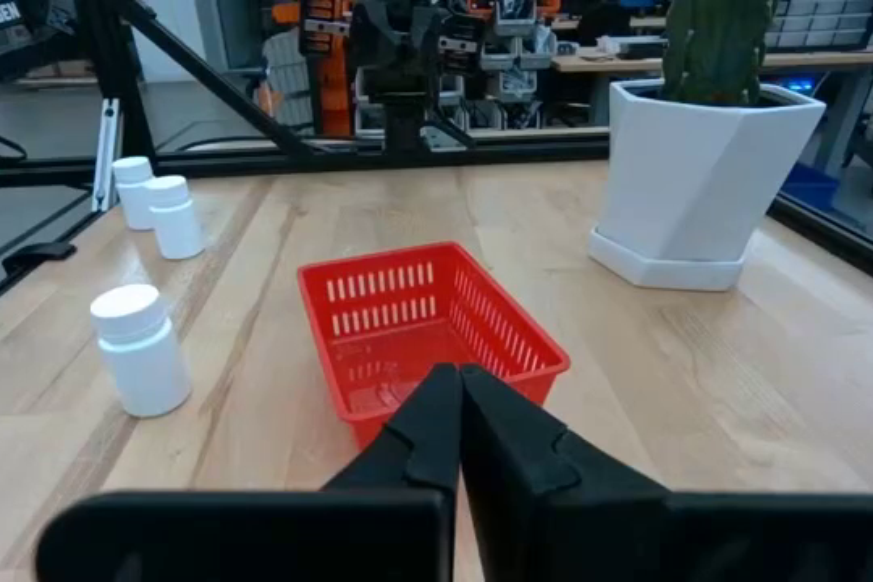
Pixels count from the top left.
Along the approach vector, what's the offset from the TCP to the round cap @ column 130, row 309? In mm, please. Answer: 162 mm.
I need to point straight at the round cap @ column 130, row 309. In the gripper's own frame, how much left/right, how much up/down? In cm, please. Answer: Left 15.6 cm, down 4.9 cm.
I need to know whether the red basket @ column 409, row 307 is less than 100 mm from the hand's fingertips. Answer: No.
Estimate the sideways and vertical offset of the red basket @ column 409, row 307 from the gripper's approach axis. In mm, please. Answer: Left 7 mm, down 84 mm.
